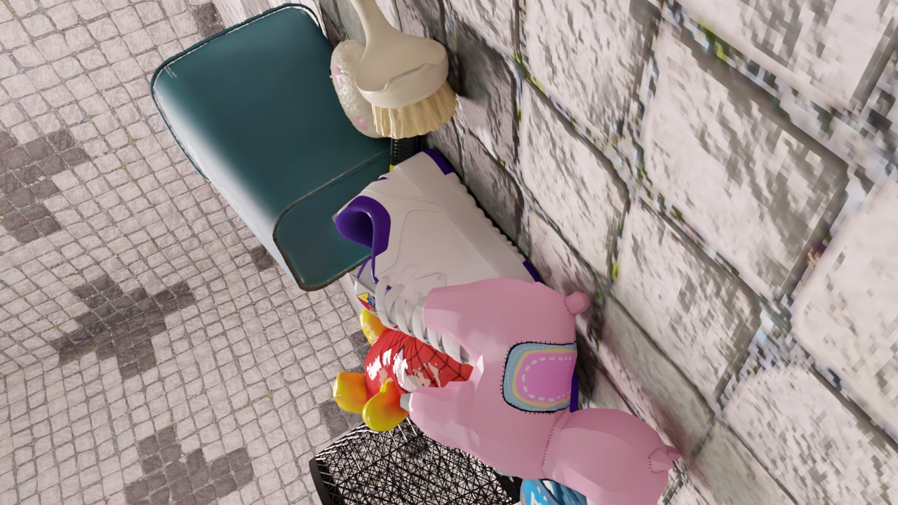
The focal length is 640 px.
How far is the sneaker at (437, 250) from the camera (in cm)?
47.7
